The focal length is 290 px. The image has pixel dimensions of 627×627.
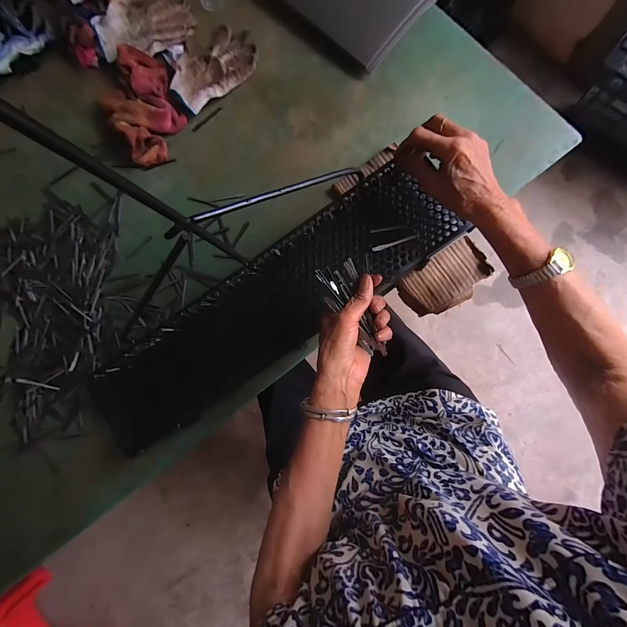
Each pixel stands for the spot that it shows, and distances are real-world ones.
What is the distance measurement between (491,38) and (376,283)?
1.213 meters

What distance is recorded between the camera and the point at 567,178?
1005mm

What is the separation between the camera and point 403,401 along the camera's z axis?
0.484m

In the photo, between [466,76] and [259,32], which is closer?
[466,76]

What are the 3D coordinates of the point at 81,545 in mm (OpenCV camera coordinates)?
(-866, 864, 1089)

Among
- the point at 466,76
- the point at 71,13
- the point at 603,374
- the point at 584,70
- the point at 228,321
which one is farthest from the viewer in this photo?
the point at 584,70

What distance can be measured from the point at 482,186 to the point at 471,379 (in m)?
0.839

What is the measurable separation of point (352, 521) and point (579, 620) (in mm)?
220

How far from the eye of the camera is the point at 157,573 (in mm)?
1091

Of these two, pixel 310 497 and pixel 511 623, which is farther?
pixel 310 497

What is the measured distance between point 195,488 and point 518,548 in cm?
114.4

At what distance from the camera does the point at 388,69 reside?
0.495 meters

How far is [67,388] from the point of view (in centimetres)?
50.8

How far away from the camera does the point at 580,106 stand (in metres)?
0.952

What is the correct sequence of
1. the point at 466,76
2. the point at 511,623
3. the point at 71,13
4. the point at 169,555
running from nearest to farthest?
the point at 511,623, the point at 466,76, the point at 71,13, the point at 169,555

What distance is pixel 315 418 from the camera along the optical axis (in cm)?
31.2

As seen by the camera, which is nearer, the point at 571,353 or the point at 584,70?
the point at 571,353

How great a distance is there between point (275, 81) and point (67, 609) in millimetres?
1851

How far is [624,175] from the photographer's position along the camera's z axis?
96.4 cm

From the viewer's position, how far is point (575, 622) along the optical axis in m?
0.158

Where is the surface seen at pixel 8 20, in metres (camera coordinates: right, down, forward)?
(-0.599, -0.576, 0.575)

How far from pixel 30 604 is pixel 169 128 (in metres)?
1.582

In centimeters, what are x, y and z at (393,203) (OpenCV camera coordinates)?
(11.6, -15.8, 42.1)
